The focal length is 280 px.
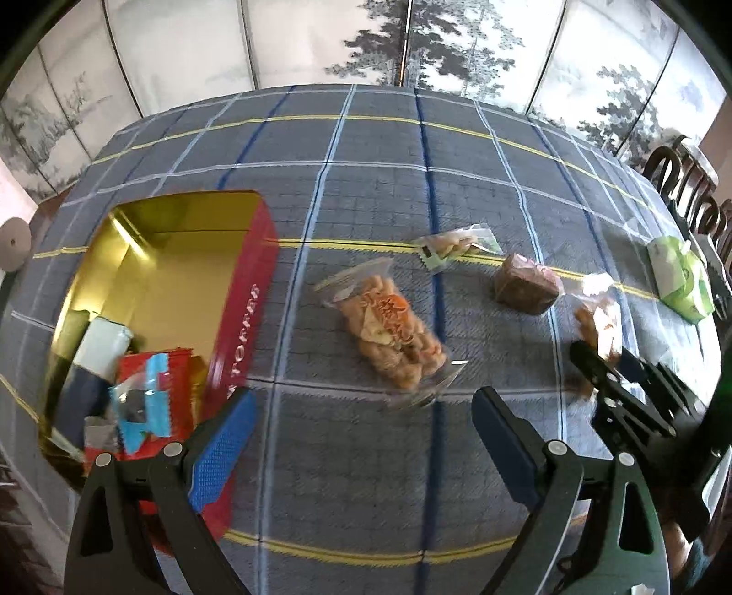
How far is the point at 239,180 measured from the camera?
24.7 cm

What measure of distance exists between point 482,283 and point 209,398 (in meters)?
0.199

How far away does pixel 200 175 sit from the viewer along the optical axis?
0.253m

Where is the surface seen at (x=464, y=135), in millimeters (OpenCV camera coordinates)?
(129, -229, 298)

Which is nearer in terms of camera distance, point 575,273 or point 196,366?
point 196,366

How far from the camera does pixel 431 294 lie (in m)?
0.198

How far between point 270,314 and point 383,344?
0.270ft

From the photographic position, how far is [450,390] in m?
0.170

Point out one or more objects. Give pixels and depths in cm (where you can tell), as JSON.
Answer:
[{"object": "brown wrapped block", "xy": [524, 284], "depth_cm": 17.5}, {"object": "checked tablecloth", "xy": [366, 160], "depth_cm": 26.1}, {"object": "green tissue pack", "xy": [681, 279]}, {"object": "open red toffee tin", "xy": [242, 320], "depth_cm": 15.5}]

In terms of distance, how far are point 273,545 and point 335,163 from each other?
1.069 feet

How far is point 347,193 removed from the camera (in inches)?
9.38

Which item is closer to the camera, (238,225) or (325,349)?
(325,349)

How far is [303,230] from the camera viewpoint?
0.719 feet

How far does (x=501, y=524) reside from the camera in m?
0.130

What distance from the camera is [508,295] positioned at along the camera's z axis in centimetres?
18.9

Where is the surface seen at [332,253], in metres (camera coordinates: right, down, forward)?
(-0.024, -0.044, 0.210)

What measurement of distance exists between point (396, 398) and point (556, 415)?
0.123 metres

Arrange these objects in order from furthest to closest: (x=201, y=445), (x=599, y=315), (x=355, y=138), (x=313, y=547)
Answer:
(x=355, y=138)
(x=599, y=315)
(x=313, y=547)
(x=201, y=445)
